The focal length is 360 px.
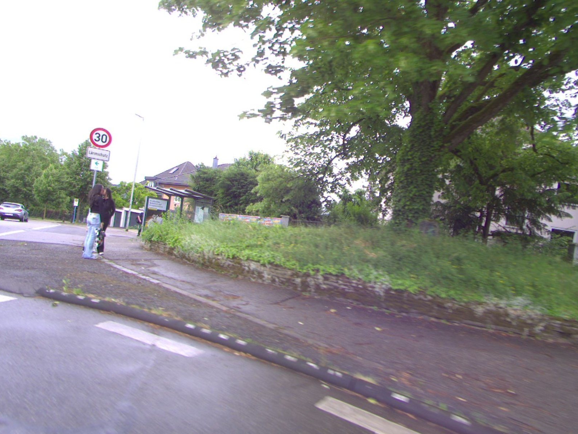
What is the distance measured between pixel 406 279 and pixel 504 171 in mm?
8845

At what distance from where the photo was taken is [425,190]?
9574mm

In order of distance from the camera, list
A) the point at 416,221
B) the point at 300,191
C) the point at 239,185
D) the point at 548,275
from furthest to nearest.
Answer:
1. the point at 239,185
2. the point at 300,191
3. the point at 416,221
4. the point at 548,275

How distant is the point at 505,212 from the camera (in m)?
14.9

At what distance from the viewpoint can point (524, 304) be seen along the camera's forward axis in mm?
5597

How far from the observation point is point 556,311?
547cm

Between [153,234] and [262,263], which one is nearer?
[262,263]

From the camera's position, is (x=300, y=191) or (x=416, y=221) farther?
(x=300, y=191)

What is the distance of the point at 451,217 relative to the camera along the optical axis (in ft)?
50.6

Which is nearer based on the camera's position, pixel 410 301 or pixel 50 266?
pixel 410 301

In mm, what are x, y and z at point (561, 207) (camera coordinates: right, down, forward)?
(11699, -421, 14645)

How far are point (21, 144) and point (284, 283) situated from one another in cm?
9875

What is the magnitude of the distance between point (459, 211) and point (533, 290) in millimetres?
10445

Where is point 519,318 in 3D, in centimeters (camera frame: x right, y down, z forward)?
(376, 159, 556)

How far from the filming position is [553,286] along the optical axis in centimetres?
596

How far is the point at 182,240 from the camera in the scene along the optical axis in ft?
31.9

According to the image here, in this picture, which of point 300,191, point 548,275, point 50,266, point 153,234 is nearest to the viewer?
point 548,275

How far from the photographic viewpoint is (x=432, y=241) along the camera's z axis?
770cm

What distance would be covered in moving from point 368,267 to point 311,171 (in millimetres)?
6424

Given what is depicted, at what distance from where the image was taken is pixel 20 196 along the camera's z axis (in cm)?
6643

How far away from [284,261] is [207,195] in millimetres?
15637

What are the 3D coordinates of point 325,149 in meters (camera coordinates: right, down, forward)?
(1.22, -2.16, 11.80)

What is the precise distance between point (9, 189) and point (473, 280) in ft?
261
